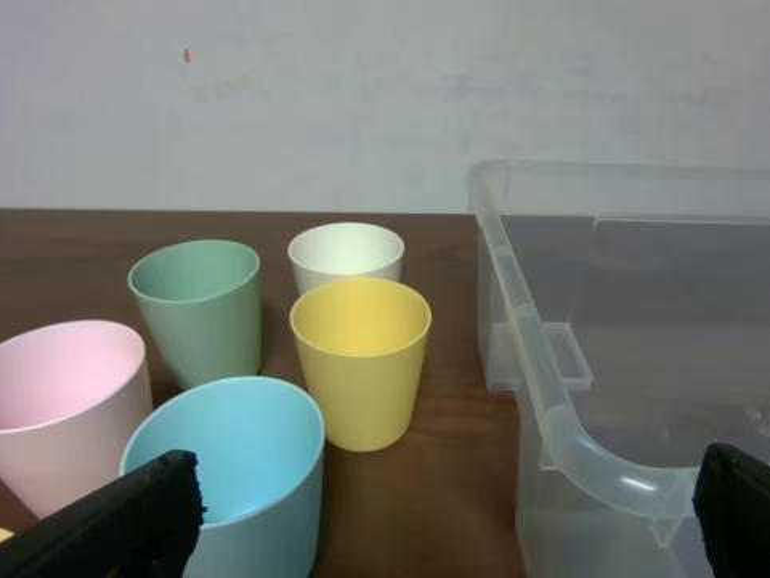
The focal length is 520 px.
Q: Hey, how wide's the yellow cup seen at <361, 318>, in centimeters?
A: 6.6 centimeters
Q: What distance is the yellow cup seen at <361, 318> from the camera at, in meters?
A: 0.329 meters
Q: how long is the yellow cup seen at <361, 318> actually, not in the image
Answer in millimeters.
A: 101 millimeters
